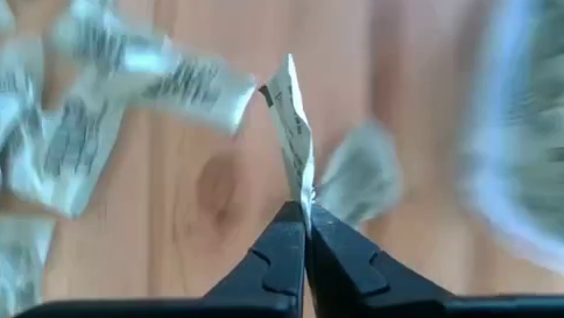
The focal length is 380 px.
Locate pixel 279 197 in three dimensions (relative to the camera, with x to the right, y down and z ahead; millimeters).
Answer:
(-1, 17, 165)

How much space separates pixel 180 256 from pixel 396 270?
115mm

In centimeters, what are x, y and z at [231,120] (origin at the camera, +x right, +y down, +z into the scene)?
(-2.2, -1.6, 16.0)

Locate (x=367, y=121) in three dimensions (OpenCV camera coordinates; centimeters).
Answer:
(3.8, -1.7, 16.9)

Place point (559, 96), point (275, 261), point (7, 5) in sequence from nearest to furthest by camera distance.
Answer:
point (275, 261) < point (559, 96) < point (7, 5)

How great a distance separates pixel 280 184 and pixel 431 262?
0.243 feet

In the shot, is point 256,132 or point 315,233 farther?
point 256,132

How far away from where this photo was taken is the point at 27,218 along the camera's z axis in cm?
15.6

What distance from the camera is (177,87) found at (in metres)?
0.159

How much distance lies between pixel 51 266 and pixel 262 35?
0.444 ft

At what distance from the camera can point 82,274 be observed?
0.159m

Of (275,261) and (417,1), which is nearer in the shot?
(275,261)

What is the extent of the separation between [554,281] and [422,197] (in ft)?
0.225

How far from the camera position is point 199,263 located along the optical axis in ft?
0.531

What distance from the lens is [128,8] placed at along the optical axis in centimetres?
16.6

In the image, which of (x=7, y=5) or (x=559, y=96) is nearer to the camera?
(x=559, y=96)

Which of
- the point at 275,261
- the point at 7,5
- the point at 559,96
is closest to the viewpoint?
the point at 275,261

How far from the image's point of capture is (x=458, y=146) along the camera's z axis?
0.559 feet

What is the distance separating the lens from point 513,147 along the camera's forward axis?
15.3 centimetres

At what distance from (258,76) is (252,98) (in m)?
0.010

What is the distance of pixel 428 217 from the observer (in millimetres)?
168

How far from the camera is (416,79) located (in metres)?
0.171

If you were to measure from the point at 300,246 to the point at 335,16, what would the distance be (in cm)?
12.5
